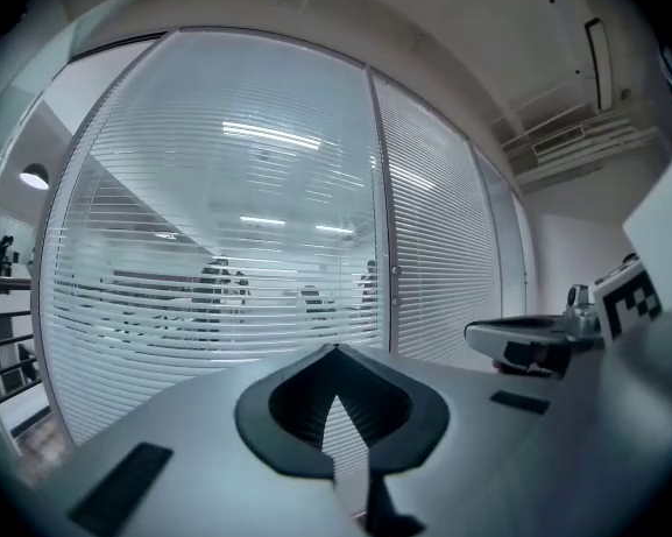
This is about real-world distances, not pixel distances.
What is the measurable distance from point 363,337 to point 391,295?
0.145m

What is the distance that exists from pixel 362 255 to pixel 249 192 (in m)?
0.328

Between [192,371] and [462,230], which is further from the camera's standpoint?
[462,230]

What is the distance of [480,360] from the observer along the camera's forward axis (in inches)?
30.84

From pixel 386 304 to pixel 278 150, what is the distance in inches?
20.40

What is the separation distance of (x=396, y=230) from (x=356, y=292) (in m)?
0.243

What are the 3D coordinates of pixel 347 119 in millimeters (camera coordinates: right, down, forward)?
(43, -522, 501)

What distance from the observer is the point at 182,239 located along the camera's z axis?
28.7 cm

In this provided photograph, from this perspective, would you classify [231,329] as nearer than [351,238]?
Yes

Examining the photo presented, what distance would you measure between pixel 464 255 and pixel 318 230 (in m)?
0.728

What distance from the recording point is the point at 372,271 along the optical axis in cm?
49.0

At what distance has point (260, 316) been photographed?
351 millimetres

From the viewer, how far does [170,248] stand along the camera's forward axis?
27.5 centimetres

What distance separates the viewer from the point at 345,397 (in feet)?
0.305

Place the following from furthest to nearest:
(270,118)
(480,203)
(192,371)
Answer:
(480,203)
(270,118)
(192,371)

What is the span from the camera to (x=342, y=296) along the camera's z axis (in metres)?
0.444

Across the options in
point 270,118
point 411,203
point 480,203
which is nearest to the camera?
point 270,118

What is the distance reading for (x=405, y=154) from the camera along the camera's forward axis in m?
0.615

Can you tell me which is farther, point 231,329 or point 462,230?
point 462,230

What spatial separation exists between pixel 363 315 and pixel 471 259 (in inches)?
27.92

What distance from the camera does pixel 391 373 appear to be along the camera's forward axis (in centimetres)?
7.0

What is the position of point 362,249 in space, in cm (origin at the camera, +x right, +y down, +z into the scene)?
(7.5, -5.2, 48.3)

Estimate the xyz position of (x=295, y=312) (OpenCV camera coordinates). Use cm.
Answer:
(-9.2, 10.1, 38.7)
